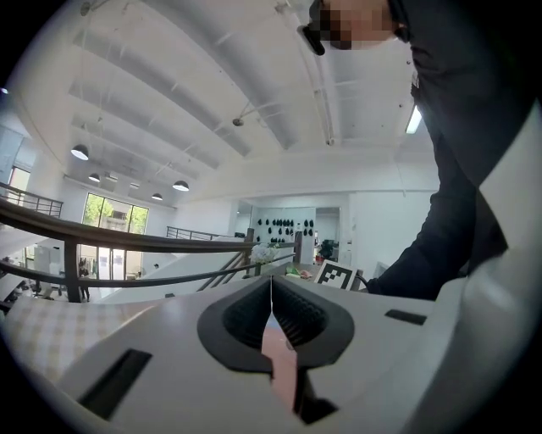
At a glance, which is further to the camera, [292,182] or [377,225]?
[292,182]

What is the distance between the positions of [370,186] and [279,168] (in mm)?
2313

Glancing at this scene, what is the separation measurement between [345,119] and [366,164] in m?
1.083

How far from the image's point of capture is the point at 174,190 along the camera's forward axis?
5.979 meters

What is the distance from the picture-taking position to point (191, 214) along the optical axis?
526.9 centimetres

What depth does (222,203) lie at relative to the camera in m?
4.512

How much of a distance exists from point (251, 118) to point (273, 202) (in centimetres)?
317.6

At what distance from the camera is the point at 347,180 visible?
8.392 ft

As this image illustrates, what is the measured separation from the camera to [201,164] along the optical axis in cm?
448.6

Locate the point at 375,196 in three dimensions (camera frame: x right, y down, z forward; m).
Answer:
(2.215, -0.382, 2.236)

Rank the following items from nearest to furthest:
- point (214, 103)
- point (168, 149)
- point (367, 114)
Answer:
point (367, 114) → point (214, 103) → point (168, 149)

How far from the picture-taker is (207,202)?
4.903 metres

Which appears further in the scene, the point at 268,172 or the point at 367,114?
the point at 268,172

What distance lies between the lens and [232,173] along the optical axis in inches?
168.29

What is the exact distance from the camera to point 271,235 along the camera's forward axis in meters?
5.264

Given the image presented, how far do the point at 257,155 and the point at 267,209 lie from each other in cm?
239.1

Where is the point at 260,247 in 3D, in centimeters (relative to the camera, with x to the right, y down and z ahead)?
(-4.9, 16.9, 63.2)
